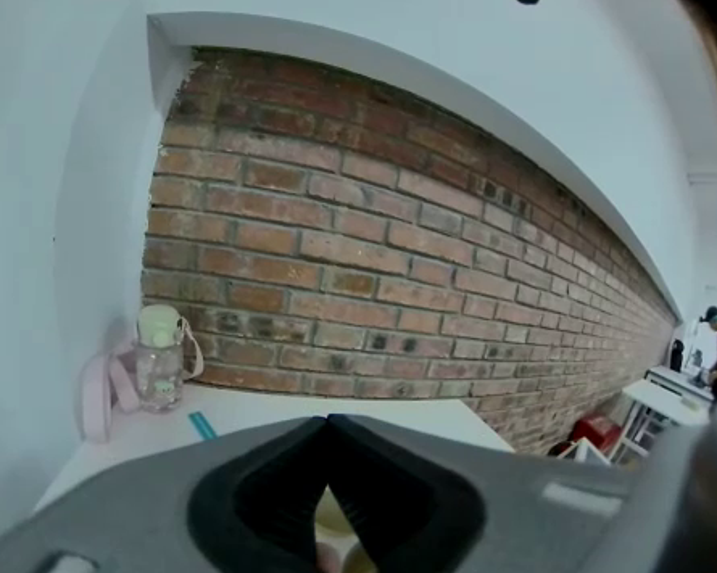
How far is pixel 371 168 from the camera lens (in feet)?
1.555

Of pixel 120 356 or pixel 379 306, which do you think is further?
pixel 379 306

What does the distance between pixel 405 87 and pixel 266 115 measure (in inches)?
10.69

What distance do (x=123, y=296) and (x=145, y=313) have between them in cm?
10.2

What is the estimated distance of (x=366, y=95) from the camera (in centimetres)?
44.4

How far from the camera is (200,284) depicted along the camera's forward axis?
405mm

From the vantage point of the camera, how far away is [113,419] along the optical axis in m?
0.246

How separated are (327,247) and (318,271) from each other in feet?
0.168

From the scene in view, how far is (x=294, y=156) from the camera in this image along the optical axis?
42.6 cm

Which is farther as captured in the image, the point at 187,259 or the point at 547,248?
the point at 547,248

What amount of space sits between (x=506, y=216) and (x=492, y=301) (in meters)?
0.230

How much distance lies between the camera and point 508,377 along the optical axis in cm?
70.8

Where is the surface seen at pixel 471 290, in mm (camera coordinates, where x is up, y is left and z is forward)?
(-8, -285, 597)

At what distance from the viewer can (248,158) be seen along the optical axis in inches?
15.75

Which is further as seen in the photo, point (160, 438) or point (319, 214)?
point (319, 214)

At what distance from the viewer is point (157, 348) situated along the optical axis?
0.290m

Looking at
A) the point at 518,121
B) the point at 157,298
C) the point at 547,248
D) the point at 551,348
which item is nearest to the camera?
the point at 157,298

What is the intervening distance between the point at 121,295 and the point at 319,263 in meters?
0.384

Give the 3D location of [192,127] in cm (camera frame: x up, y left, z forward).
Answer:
(30.9, 30.3, 35.5)

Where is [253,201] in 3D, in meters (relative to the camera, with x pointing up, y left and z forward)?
(0.160, 0.191, 0.415)

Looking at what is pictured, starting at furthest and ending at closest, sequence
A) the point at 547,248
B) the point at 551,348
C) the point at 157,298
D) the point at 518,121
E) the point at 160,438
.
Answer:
the point at 551,348, the point at 547,248, the point at 518,121, the point at 157,298, the point at 160,438

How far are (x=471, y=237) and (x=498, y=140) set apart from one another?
282 millimetres

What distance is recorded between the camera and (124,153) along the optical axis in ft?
0.868
